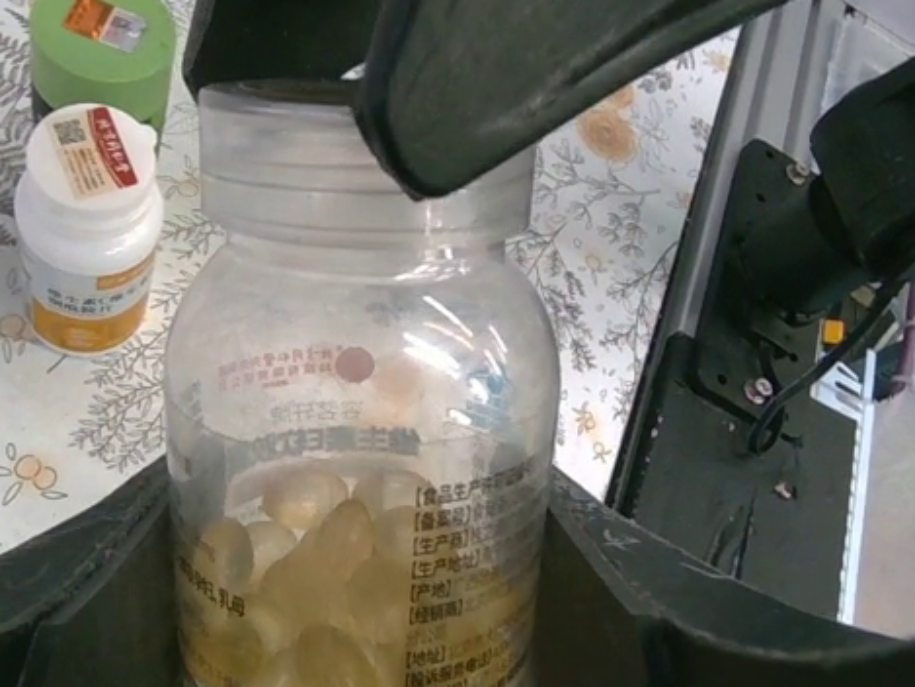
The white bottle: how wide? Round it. 2 in
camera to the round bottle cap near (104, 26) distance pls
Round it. 11 in
